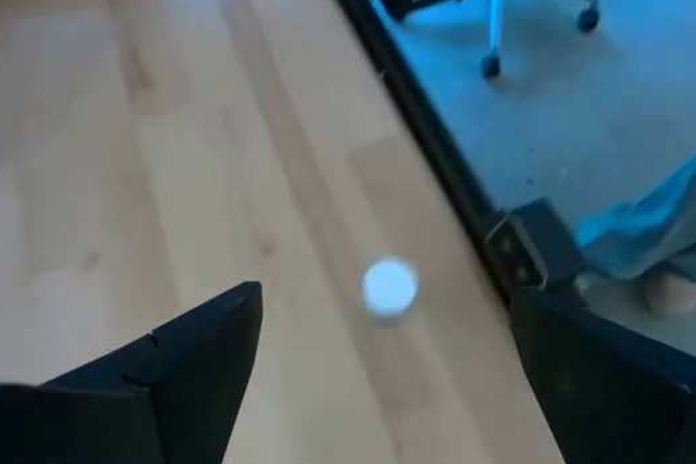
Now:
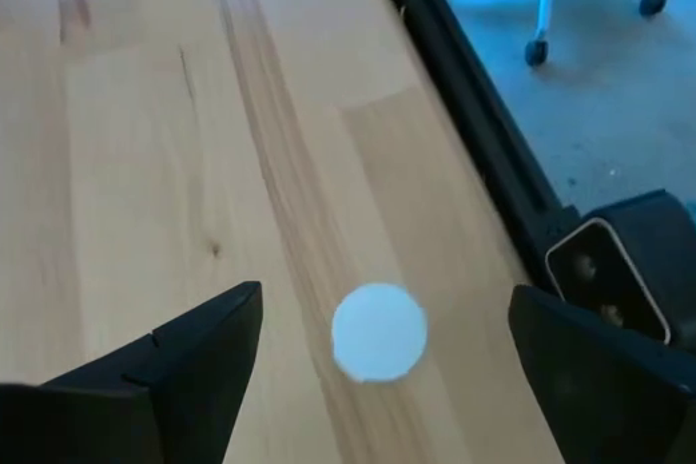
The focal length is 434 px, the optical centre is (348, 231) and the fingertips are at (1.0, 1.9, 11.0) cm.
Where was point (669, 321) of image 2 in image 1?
[546, 273]
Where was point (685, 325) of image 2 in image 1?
[554, 275]
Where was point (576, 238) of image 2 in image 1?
[499, 230]
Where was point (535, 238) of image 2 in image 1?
[478, 231]
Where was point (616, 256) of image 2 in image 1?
[518, 241]
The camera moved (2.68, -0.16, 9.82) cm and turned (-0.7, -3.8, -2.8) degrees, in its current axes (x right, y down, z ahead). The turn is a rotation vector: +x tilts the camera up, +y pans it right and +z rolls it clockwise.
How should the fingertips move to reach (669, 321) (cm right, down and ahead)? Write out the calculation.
Match in image 1: (546, 273)
Lens distortion: small
Without the rotation = (546, 273) rotated by (0.7, 3.8, 2.8) degrees = (579, 280)
Disparity in x = 579 - 669 = -90 px
Pixels from centre = 579 - 348 = 231 px
Depth = (focal length · move right - pixels from centre · move ahead) / disparity = (434 · 2.68 - 231 · 9.82) / (-90) = (1163.12 - 2268.42) / (-90) = -1105.3 / (-90) = 12.3 cm
Right of the camera ≈ 9.3 cm
Down from the camera ≈ 2.6 cm
From the fingertips = (right, down, depth) - fingertips = (9.3, 2.6, 12.3) - (1.0, 1.9, 11.0) = (8.3, 0.7, 1.3) cm
Between the fingers? no
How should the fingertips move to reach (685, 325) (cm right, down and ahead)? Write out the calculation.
Match in image 1: (554, 275)
Lens distortion: small
Without the rotation = (554, 275) rotated by (0.7, 3.8, 2.8) degrees = (588, 282)
Disparity in x = 588 - 685 = -97 px
Pixels from centre = 588 - 348 = 240 px
Depth = (focal length · move right - pixels from centre · move ahead) / disparity = (434 · 2.68 - 240 · 9.82) / (-97) = (1163.12 - 2356.8) / (-97) = -1193.68 / (-97) = 12.3 cm
Right of the camera ≈ 9.7 cm
Down from the camera ≈ 2.7 cm
From the fingertips = (right, down, depth) - fingertips = (9.7, 2.7, 12.3) - (1.0, 1.9, 11.0) = (8.7, 0.8, 1.3) cm
Between the fingers? no
